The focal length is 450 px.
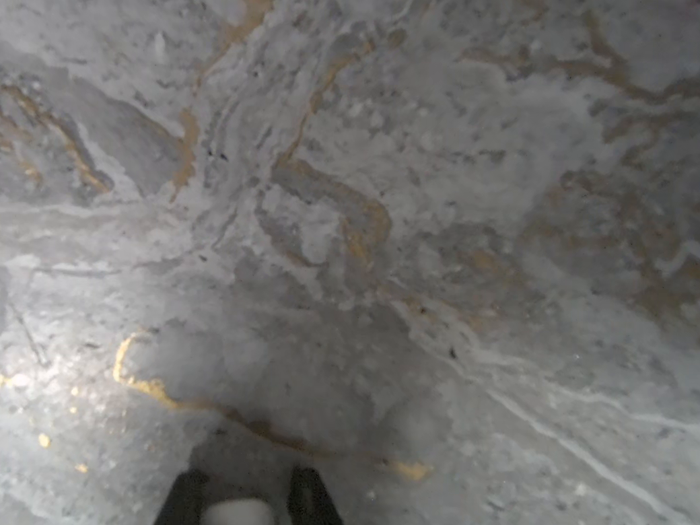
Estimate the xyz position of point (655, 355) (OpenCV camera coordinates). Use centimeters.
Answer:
(6.0, 1.7, 11.0)

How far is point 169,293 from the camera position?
0.281 feet

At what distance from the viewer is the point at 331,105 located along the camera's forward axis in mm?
86

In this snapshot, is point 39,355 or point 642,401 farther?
point 642,401

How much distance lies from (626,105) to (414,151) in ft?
0.133

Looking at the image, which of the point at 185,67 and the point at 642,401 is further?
the point at 642,401

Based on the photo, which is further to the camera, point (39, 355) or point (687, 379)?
point (687, 379)

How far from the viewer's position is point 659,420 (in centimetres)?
11.3

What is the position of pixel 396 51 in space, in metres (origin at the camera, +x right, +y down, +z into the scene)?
(0.008, -0.037, 0.087)

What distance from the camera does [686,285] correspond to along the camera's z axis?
10.8cm

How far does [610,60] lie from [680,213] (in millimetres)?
32

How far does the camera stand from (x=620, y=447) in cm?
11.2

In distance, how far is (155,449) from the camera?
9.1cm

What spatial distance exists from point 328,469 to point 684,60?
102mm

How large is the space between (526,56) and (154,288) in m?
0.083

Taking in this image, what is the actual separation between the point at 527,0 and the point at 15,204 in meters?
0.104

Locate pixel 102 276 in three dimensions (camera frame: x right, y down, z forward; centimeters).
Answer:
(-5.0, 0.3, 8.2)

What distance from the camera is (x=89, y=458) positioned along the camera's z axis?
88 millimetres

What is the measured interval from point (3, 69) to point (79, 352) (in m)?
0.054

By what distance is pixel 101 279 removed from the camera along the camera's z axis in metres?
0.082

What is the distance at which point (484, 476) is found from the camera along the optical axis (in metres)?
0.107
